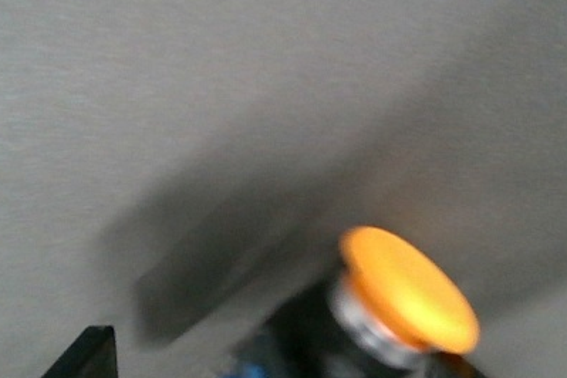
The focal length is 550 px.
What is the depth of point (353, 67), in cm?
13.5
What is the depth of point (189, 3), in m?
0.128
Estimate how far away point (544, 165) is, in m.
0.147
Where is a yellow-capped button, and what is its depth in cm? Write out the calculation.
Position in the image: (398, 283)
Edges: (347, 232), (466, 352)
Size in the image = sqrt((466 - 347)^2 + (352 - 232)^2) = 169 px
Actual size: about 3.8 cm
Distance from the camera = focal length * actual size / size in the image = 550 * 3.8 / 169 = 12.4 cm
